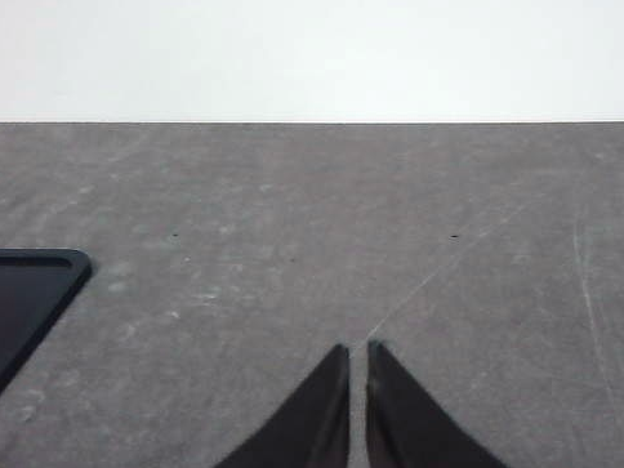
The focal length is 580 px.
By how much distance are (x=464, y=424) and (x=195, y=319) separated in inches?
7.15

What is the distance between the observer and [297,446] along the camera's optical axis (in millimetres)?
83

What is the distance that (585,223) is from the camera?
47.4 centimetres

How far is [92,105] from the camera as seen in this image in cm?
74.6

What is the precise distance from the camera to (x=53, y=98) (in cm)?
74.5

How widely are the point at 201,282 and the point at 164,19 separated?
400 mm

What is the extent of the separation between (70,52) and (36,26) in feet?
0.144

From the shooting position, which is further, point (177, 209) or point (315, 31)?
point (315, 31)

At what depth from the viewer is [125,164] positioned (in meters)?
0.626

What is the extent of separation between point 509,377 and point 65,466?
0.230 meters

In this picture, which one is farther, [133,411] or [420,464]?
[133,411]

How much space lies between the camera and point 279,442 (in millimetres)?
85

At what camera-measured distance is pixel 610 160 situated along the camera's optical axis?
1.953 ft

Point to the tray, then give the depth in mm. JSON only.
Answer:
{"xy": [4, 302], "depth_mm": 403}

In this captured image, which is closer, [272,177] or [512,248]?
[512,248]

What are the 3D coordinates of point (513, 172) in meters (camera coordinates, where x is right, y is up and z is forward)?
(0.204, 0.063, 0.575)

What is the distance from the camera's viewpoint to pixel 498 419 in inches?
11.60

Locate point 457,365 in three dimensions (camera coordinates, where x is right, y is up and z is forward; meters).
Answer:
(0.083, -0.076, 0.332)
